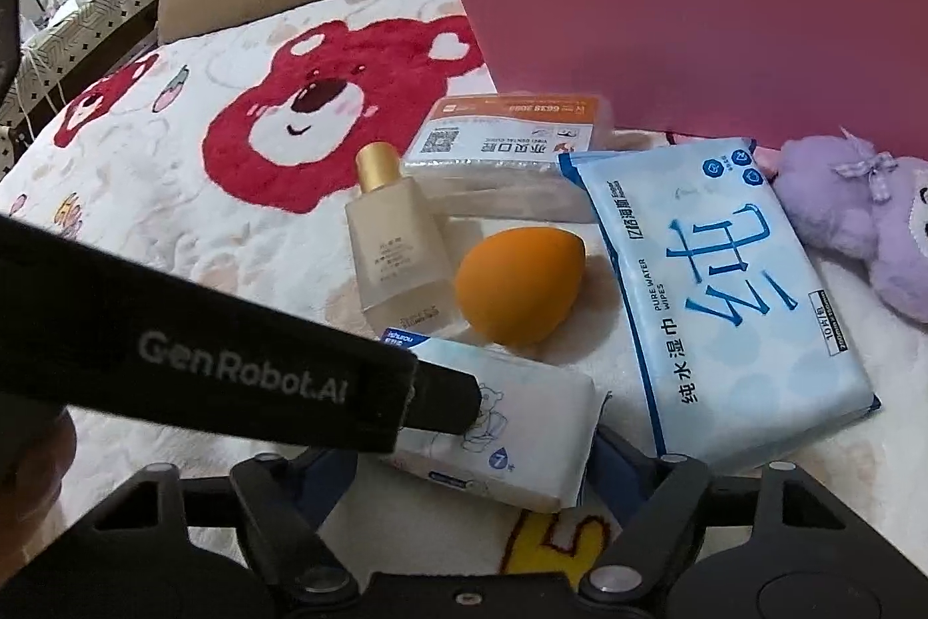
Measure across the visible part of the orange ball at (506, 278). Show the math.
Actual span ≈ 4.1 cm
Endpoints: (461, 263), (574, 301)
Apparent span = √((574 − 461)² + (301 − 263)²) = 119 px
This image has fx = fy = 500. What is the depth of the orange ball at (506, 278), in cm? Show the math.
Distance from the camera = focal length × actual span ÷ apparent span = 500 × 4.1 ÷ 119 = 17.2 cm
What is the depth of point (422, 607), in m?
0.05
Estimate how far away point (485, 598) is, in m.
0.06
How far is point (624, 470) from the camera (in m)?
0.10
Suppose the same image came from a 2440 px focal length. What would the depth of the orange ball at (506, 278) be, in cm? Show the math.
Distance from the camera = focal length × actual span ÷ apparent span = 2440 × 4.1 ÷ 119 = 84.1 cm
